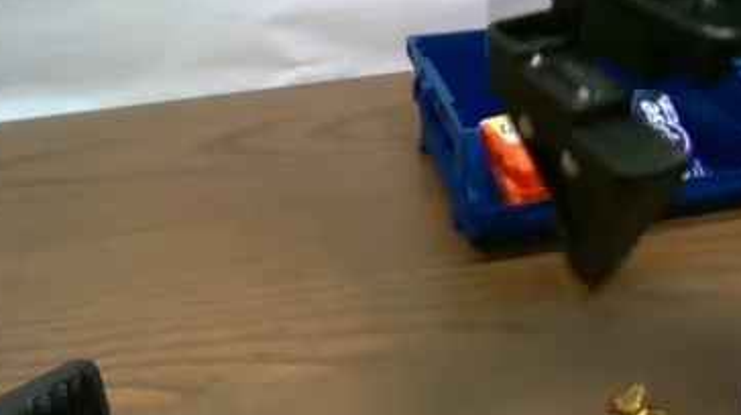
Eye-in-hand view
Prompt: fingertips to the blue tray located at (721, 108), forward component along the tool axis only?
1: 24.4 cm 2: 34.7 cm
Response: 2

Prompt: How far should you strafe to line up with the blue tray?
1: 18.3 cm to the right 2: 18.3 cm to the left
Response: 1

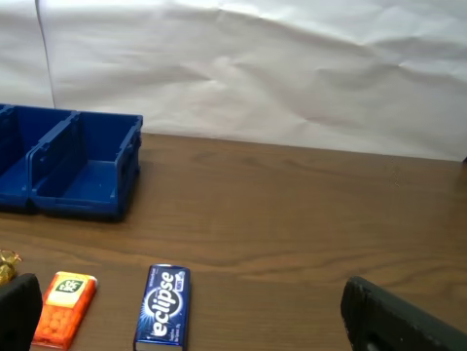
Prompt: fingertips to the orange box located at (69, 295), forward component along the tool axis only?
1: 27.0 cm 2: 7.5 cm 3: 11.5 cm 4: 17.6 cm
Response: 3

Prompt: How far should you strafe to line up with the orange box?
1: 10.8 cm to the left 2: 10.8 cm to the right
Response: 1

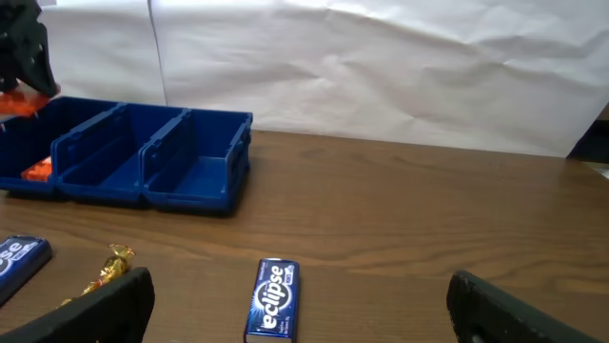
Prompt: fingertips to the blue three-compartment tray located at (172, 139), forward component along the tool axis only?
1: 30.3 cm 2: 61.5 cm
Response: 1

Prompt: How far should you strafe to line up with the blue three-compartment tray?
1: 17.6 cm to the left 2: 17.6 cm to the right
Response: 1

